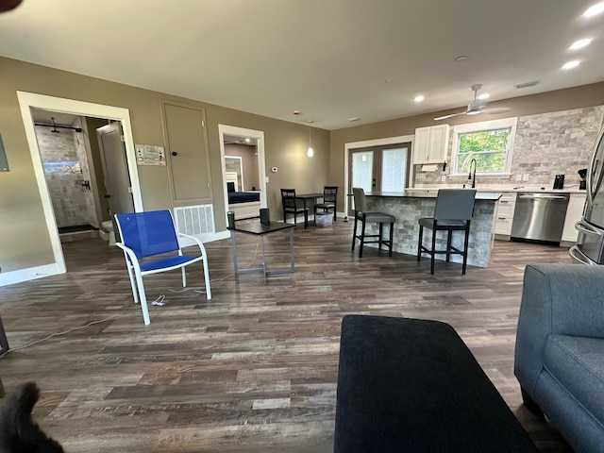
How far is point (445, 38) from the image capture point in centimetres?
255

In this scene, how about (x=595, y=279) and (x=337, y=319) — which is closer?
(x=595, y=279)

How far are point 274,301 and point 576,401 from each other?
6.48 feet

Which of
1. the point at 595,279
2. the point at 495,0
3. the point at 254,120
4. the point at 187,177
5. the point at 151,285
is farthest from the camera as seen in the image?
the point at 254,120

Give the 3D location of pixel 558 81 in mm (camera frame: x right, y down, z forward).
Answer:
(3959, -2238, 3748)

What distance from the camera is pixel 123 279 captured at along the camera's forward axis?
9.87 ft

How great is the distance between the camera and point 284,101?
15.0 ft

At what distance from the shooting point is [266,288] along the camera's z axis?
8.83 feet

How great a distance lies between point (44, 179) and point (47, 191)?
14 centimetres

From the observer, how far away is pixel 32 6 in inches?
77.3

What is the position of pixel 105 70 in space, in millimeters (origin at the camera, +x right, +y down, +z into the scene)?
(-2563, -2035, 3160)

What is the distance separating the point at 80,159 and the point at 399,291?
7228mm

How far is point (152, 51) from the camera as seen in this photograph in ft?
8.93

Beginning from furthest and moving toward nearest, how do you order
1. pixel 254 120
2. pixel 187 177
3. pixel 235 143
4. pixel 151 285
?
pixel 235 143 → pixel 254 120 → pixel 187 177 → pixel 151 285

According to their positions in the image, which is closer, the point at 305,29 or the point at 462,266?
the point at 305,29

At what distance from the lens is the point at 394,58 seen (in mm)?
2971

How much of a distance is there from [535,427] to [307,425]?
107cm

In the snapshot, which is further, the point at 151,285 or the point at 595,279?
the point at 151,285

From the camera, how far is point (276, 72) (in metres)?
3.29

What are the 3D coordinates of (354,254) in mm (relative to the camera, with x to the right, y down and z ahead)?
(814, 433, 3771)

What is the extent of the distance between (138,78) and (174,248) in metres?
2.65

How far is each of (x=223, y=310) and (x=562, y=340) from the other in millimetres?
2218

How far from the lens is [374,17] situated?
86.9 inches
